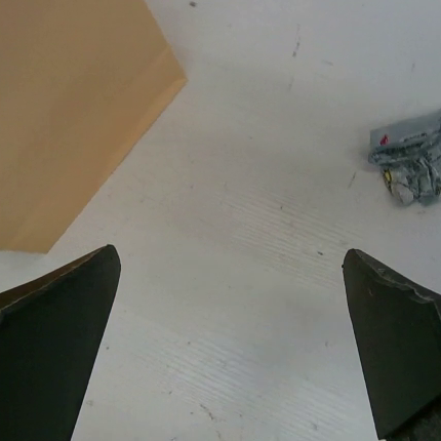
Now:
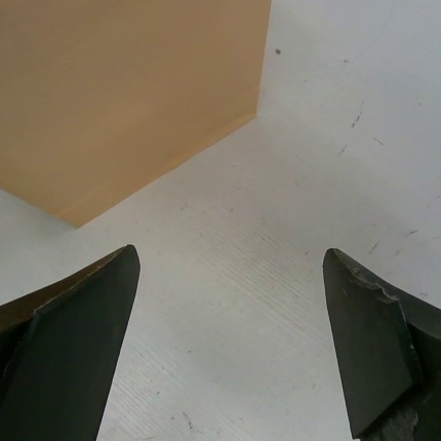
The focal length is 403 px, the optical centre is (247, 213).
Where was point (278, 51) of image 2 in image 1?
[193, 4]
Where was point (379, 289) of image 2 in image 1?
on the gripper
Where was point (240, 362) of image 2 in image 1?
[243, 339]
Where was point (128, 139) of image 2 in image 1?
[38, 150]
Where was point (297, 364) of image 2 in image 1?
[303, 325]
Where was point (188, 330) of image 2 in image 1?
[181, 322]
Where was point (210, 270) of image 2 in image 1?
[187, 255]
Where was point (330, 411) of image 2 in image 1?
[351, 364]
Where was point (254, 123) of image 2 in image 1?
[189, 89]
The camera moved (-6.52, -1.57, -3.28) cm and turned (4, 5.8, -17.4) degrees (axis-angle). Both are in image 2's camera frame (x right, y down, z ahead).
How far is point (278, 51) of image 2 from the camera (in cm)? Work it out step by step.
In image 1: (193, 4)
Lens distortion: small
With the camera's turn undone = (193, 4) rotated by (-4, -5.8, 17.4) degrees = (214, 24)
Shift in x = 214 − 278 = -64 px
Pixels from centre = 214 − 247 = -33 px
Depth = (focal length × move right − pixels from centre × move ahead) ÷ shift = (403 × (-6.52) − (-33) × (-3.28)) ÷ (-64) = (-2627.56 − 108.24) ÷ (-64) = -2735.8 ÷ (-64) = 42.7 cm
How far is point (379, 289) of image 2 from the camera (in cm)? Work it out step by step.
In image 1: it moves with the camera, so can't triangulate
Estimated depth ≈ 10.2 cm
